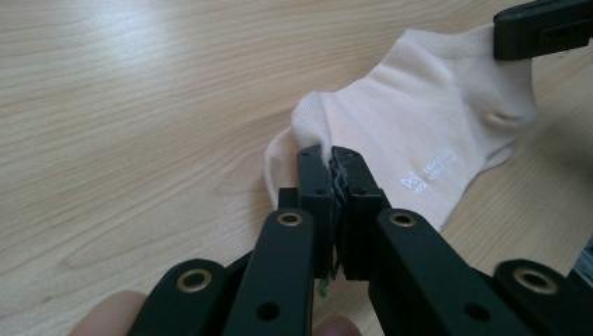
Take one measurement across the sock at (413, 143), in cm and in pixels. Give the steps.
True span ~ 8.2 cm
Endpoints: (351, 84), (462, 190)
Span in the image = sqrt((462 - 351)**2 + (190 - 84)**2) = 153 px
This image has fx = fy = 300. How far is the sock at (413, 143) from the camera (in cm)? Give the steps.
Distance from the camera = focal length * true span / span in the image = 300 * 8.2 / 153 = 16.1 cm
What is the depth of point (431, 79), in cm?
17.4
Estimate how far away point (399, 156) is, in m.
0.15
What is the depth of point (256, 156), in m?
0.15
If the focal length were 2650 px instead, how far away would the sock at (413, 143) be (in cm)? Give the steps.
Distance from the camera = focal length * true span / span in the image = 2650 * 8.2 / 153 = 142.0 cm
